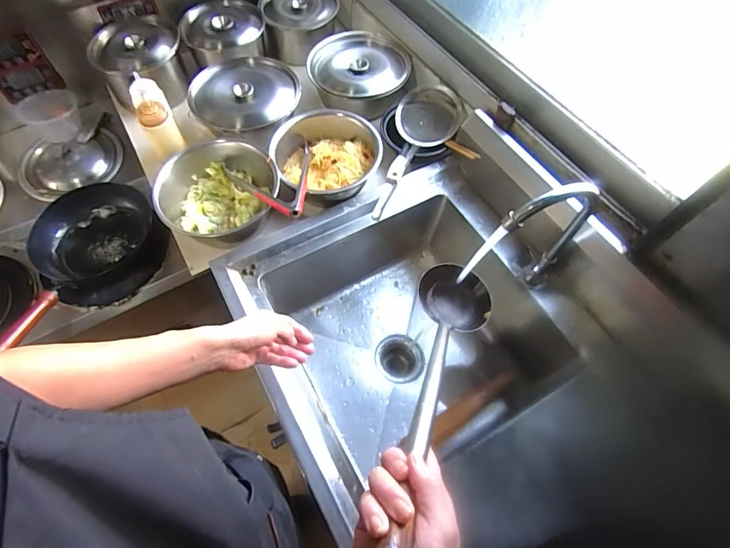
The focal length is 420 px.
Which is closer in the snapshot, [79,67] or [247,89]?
[247,89]

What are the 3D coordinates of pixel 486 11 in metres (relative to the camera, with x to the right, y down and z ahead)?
(0.251, -0.548, 0.862)

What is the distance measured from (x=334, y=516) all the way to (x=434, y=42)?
105.0 cm

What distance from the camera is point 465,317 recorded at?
723mm

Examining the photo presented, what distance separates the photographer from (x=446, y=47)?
101.7 centimetres

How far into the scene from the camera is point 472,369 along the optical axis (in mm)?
1013

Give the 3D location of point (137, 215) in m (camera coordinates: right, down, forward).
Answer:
(-0.567, -0.147, 1.001)

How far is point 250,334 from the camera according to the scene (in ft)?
1.800

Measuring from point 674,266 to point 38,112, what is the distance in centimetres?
153.4

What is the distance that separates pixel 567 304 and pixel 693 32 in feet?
4.229

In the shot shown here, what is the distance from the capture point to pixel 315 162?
950mm

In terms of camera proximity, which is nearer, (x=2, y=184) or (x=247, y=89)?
(x=247, y=89)

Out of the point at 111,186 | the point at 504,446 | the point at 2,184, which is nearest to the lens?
the point at 504,446

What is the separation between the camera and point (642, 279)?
0.783 metres

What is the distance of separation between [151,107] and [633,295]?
3.291 feet

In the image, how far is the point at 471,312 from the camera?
2.381ft

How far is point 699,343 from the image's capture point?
783 millimetres

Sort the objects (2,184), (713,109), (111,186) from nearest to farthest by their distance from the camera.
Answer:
(111,186) → (2,184) → (713,109)

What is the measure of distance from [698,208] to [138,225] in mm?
1106

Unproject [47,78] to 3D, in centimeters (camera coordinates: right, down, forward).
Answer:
(-88.0, -54.2, 108.4)

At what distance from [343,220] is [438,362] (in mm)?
432

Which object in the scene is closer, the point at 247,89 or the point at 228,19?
the point at 247,89

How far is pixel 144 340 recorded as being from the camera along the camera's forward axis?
1.635ft
